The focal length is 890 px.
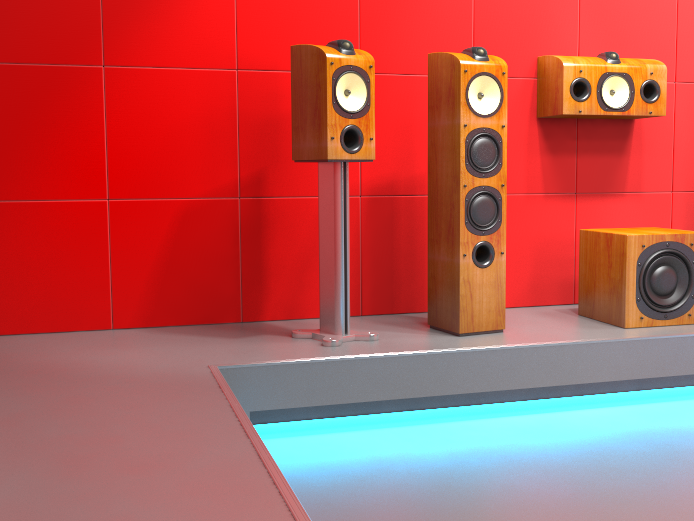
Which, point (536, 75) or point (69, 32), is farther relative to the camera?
point (536, 75)

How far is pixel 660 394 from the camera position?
335 centimetres

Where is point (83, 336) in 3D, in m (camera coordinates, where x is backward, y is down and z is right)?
(-3.31, 0.28, -0.97)

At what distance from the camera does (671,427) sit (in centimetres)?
292

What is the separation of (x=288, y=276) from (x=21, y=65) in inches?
50.1

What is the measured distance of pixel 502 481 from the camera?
95.7 inches

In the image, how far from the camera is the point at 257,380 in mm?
2805

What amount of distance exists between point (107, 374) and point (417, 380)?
0.99m

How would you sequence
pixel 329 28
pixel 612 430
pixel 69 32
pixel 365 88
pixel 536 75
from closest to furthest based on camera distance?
pixel 612 430 → pixel 365 88 → pixel 69 32 → pixel 329 28 → pixel 536 75

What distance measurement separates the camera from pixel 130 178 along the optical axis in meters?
3.41

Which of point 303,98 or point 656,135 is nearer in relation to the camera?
point 303,98

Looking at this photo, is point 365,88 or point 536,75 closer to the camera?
point 365,88

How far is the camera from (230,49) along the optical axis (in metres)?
3.47

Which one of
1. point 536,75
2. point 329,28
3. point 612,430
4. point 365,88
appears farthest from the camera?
point 536,75

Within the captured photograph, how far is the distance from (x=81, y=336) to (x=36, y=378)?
681 millimetres

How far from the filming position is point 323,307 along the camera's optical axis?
3217 millimetres

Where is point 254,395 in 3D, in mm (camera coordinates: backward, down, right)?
(-2807, 426, -291)

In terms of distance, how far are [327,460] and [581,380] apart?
103cm

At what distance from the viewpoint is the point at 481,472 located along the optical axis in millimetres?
2506

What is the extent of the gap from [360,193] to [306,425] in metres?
1.08

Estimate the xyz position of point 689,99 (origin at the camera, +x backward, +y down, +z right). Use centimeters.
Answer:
(-404, -74, 158)

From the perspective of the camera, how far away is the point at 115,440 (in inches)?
79.4

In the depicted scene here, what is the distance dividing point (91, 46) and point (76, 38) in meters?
0.06
